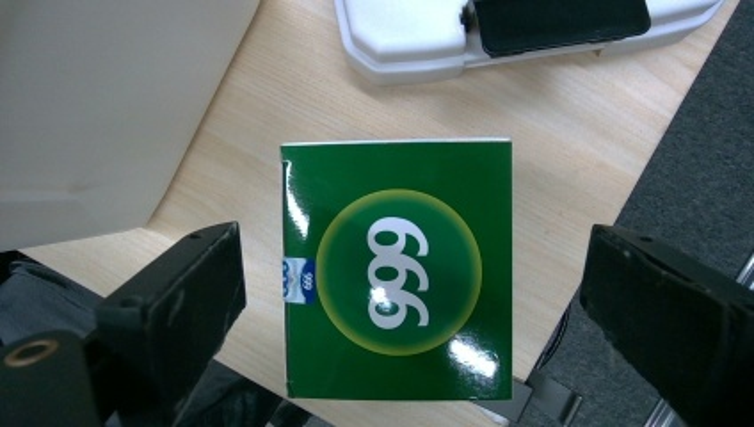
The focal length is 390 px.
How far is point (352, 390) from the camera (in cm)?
12.7
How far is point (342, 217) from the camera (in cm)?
12.5
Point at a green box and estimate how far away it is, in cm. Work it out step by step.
Location: (399, 212)
Edges: (396, 141), (396, 399)
Size in the image = 399 - 141 = 258 px
Actual size ≈ 8.4 cm
Depth = focal length × actual size / size in the image = 390 × 8.4 / 258 = 12.7 cm
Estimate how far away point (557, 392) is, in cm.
21.3
